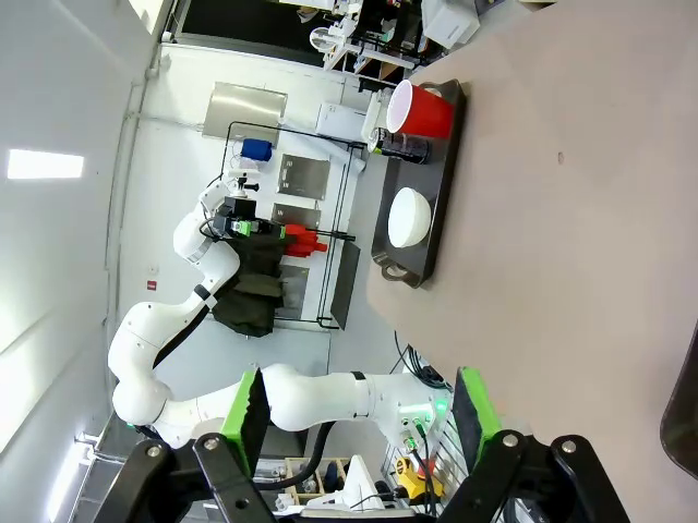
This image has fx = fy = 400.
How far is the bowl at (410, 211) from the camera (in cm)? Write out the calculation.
Actual size ~ 10.1 cm
Opposite edges: (410, 189), (410, 245)
Size in pixels = 245 - 189 = 56 px
Depth = focal length * actual size / size in pixels = 400 * 10.1 / 56 = 72.1 cm
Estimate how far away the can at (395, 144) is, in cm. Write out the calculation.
Actual size ~ 11.8 cm
Opposite edges: (370, 138), (428, 152)
Size in pixels = sqrt((428 - 370)**2 + (152 - 138)**2) = 60 px
Depth = focal length * actual size / size in pixels = 400 * 11.8 / 60 = 78.7 cm
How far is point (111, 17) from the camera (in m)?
2.293
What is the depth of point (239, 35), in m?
3.375
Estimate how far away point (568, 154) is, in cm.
40.4
